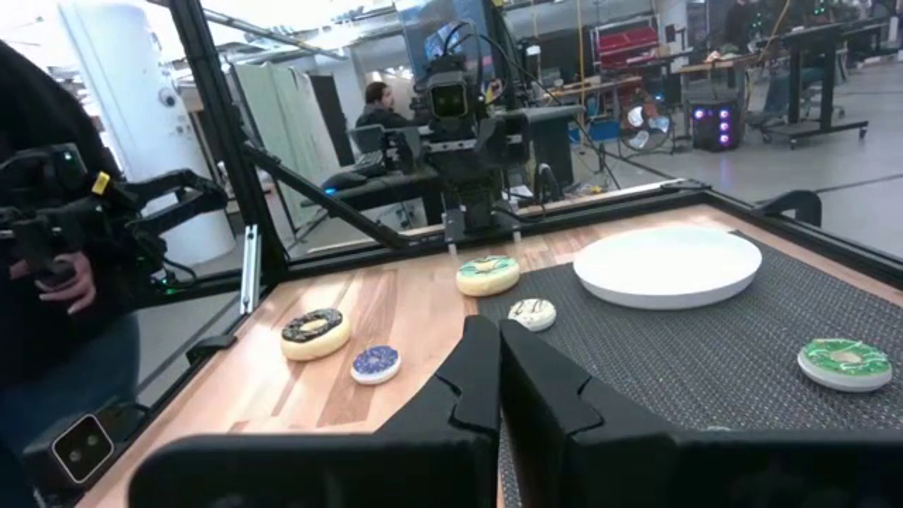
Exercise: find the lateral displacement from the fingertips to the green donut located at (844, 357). 26.1 centimeters right, roughly.
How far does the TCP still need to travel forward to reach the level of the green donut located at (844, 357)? The green donut located at (844, 357): 17.9 centimeters.
